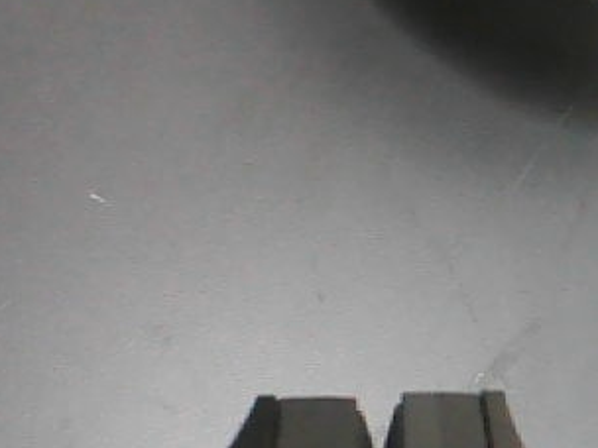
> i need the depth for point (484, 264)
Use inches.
around 10.3in
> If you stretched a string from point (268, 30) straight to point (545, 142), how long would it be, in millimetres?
around 92mm
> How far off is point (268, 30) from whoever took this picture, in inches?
around 9.7in
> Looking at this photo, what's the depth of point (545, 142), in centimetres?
around 28.3cm
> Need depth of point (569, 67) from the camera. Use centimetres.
around 29.1cm
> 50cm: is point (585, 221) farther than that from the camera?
no
